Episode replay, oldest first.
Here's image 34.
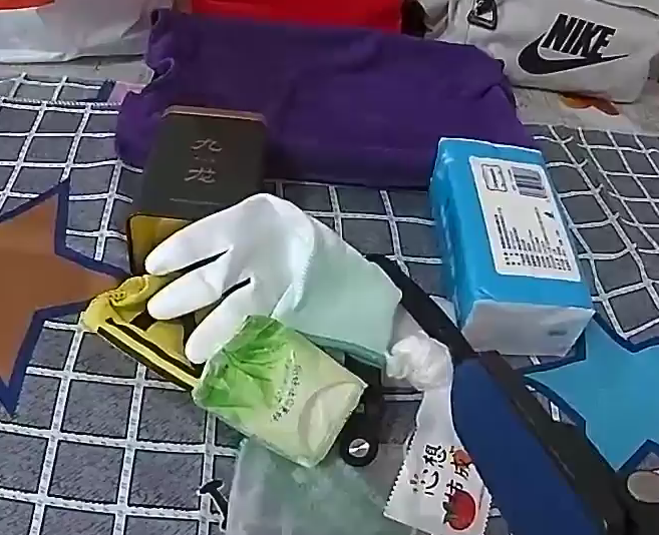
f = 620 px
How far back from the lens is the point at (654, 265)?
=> 18.7 inches
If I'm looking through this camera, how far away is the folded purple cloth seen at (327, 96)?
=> 22.3 inches
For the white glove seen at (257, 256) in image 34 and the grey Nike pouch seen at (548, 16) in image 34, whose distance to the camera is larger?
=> The grey Nike pouch
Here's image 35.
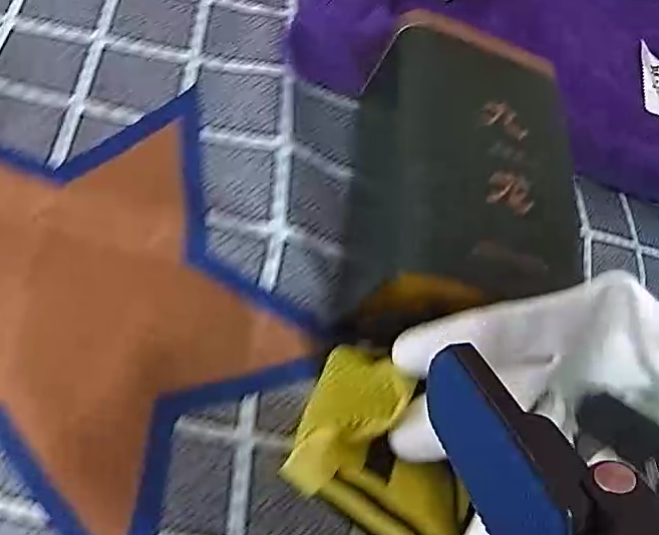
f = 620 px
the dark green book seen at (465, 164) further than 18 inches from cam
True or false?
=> False
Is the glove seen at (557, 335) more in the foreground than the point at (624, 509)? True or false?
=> False
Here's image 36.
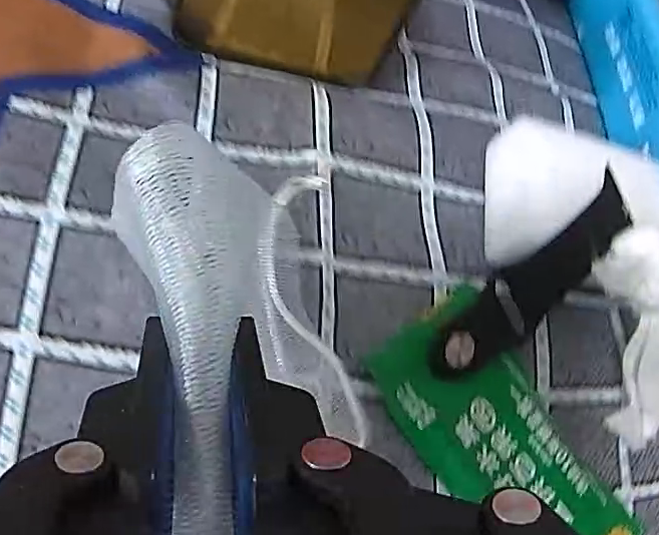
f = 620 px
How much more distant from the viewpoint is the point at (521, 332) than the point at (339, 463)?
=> 4.7 inches
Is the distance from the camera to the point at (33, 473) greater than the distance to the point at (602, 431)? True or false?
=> False
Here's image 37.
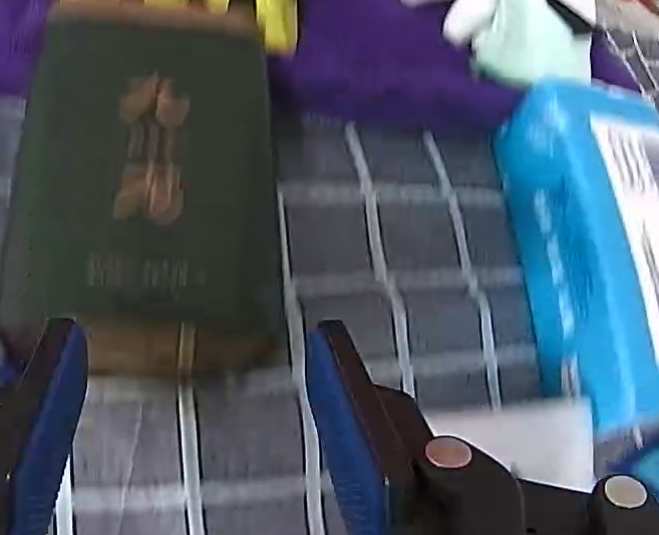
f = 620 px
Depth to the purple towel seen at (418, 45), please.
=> 12.1 inches
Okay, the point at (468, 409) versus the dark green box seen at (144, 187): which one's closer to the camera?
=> The dark green box seen at (144, 187)
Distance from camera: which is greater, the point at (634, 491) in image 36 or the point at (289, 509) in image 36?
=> The point at (634, 491) in image 36
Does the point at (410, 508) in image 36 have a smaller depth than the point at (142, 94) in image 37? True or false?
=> True
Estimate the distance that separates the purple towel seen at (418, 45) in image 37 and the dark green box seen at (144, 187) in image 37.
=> 7.8 inches
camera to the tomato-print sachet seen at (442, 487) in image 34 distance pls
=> 12.4 inches
